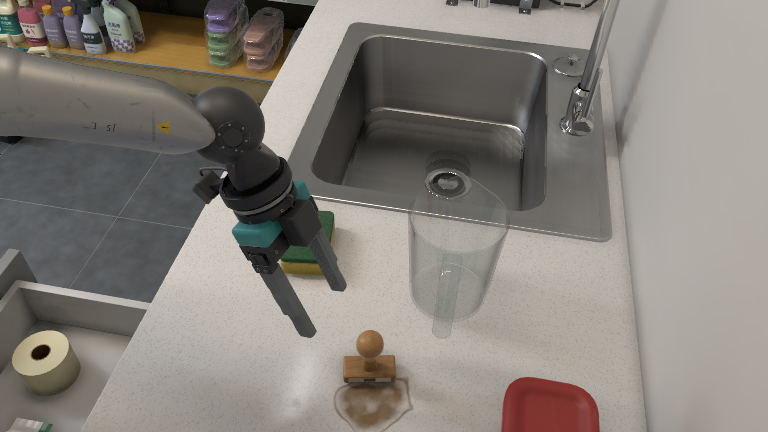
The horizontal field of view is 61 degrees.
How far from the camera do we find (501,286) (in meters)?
0.88

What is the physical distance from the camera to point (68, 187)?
2.31m

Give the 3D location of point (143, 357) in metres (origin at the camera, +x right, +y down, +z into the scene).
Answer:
(-0.290, 0.171, 0.784)

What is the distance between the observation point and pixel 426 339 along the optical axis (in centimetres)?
81.3

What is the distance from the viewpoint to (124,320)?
94.5cm

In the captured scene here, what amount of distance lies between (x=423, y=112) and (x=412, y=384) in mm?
791

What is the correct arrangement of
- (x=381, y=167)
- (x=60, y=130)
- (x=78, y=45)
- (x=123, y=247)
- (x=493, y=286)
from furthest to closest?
(x=78, y=45) > (x=123, y=247) > (x=381, y=167) > (x=493, y=286) > (x=60, y=130)

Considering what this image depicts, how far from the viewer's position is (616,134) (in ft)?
3.69

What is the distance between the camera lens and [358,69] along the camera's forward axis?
4.297 ft

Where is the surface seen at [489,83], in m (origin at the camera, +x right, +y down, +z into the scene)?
(0.221, -0.277, 1.359)

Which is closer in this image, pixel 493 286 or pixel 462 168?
pixel 493 286

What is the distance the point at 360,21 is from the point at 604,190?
2.131ft

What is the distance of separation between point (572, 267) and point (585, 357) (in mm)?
146

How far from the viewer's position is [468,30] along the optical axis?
1.36m

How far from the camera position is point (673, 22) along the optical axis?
88.3cm

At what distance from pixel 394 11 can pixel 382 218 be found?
2.071 ft

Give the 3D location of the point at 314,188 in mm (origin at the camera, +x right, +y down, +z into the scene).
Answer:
(-107, -42, 1000)

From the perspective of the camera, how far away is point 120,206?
7.376 feet

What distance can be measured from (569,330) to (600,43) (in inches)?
17.99

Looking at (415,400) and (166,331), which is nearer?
(415,400)

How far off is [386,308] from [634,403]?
12.50 inches

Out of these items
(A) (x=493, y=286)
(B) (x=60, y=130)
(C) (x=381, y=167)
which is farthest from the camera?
(C) (x=381, y=167)

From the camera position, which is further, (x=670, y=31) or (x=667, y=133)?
(x=670, y=31)
